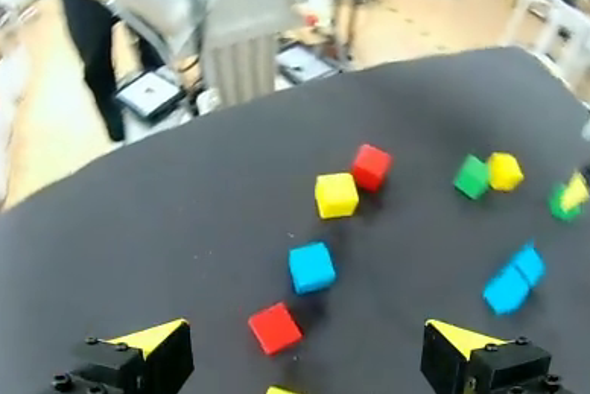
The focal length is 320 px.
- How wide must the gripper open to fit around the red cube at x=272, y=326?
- 3.0 cm
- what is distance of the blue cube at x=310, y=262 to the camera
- 25.2 cm
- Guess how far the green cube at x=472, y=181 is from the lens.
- 32.3 cm
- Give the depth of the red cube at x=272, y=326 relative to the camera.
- 22.5 cm
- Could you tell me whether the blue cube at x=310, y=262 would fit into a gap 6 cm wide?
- yes
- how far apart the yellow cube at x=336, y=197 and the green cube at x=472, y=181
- 15.8 cm
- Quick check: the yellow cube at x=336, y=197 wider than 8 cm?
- no
